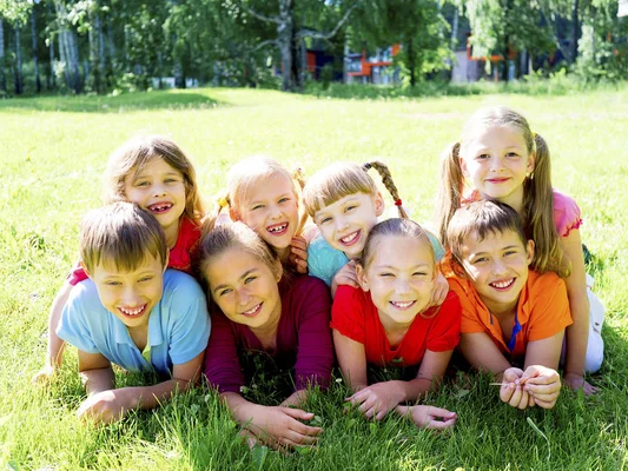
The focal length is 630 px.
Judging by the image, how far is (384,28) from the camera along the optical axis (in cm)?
2206

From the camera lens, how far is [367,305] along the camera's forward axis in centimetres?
282

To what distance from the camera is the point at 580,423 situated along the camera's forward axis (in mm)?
2382

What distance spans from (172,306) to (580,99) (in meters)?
14.5

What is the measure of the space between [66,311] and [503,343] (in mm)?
1957

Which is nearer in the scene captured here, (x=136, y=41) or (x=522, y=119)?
(x=522, y=119)

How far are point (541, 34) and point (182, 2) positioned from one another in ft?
54.6

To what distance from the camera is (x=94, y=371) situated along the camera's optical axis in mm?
2858

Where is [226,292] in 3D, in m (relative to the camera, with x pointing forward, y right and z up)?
(2.76, -0.38, -0.25)

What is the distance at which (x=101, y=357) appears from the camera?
9.45 feet

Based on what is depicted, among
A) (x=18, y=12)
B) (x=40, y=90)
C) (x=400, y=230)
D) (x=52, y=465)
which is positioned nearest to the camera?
(x=52, y=465)

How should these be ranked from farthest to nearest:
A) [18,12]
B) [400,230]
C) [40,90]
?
1. [40,90]
2. [18,12]
3. [400,230]

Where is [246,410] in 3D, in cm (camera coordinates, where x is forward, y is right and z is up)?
(250, -26, -69)

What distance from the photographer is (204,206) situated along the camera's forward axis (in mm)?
3433

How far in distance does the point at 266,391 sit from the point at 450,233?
42.8 inches

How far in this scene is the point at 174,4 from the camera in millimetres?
25250

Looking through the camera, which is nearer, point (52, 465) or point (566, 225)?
point (52, 465)

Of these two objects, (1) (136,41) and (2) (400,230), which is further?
(1) (136,41)

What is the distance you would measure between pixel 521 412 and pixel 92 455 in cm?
164

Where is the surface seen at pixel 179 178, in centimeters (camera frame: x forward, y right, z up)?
(313, -66, 28)

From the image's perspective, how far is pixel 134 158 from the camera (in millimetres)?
3027

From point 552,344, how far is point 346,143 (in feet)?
20.7

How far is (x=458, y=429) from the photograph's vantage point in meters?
2.40
